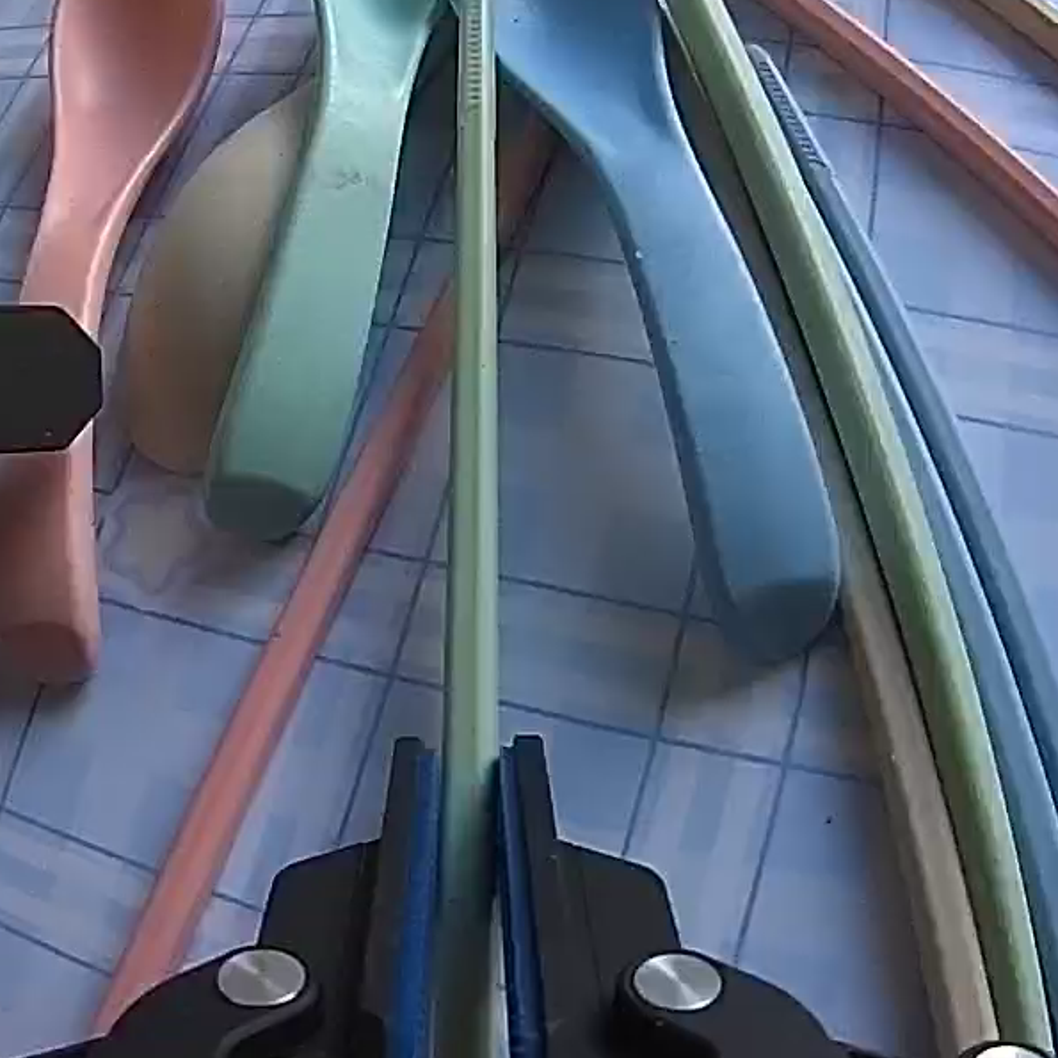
From this camera angle, which side of the pink spoon at <95, 212> should you search to find the blue spoon at <644, 196>: right or left? Format: JSON
=> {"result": "right"}
With only leftward moves allowed in the camera's view, which of the green spoon at <351, 88> or the pink spoon at <95, 212> should be moved to close the gap between them? Format: JSON
=> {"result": "the green spoon"}
Which vertical edge of the frame is the closest one to the green spoon at <351, 88>, right or left? Format: JSON
=> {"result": "left"}
Using clock directions with 12 straight ahead, is the beige spoon at <203, 299> nearer 3 o'clock or 9 o'clock for someone in front of the camera facing it? Format: JSON
=> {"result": "3 o'clock"}
Should the operator aim the camera further left or right to frame the beige spoon at <203, 299> in the middle? Format: JSON
=> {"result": "left"}
